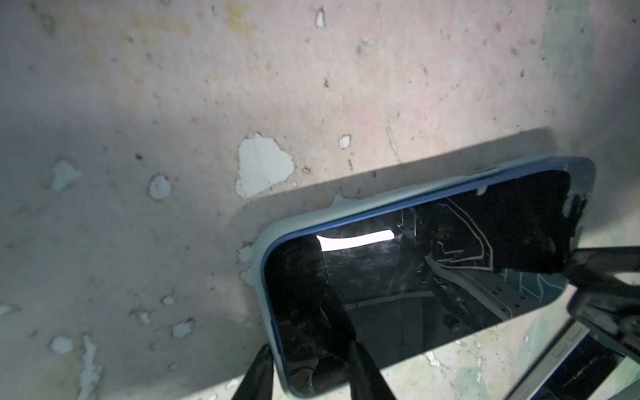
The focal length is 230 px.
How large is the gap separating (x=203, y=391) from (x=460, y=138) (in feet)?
0.471

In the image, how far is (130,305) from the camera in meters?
0.072

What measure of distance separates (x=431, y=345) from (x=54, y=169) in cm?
14.7

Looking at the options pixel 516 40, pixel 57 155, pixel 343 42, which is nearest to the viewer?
pixel 57 155

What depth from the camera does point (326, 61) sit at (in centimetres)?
8.0

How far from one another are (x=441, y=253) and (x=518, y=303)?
5.2 cm

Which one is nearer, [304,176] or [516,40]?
[304,176]

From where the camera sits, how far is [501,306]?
0.352ft

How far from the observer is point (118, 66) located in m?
0.062

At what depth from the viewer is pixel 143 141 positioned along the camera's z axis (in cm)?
6.7

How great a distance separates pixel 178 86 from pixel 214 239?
0.044m

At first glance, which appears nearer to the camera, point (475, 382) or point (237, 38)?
point (237, 38)

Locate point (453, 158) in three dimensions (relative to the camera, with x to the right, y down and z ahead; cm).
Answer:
(5.7, -1.6, 10.5)

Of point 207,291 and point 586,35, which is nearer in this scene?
point 207,291

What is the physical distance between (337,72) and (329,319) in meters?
0.082

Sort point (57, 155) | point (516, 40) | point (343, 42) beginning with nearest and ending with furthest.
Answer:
point (57, 155) < point (343, 42) < point (516, 40)

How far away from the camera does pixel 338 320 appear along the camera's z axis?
86mm

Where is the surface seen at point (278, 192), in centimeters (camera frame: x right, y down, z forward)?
(-1.5, -0.2, 8.2)

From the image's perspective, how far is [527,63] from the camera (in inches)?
4.28

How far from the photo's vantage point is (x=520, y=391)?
0.515 feet

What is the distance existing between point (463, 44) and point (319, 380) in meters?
0.135

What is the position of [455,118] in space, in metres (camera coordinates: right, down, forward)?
(0.056, -0.031, 0.102)

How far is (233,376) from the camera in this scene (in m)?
0.088
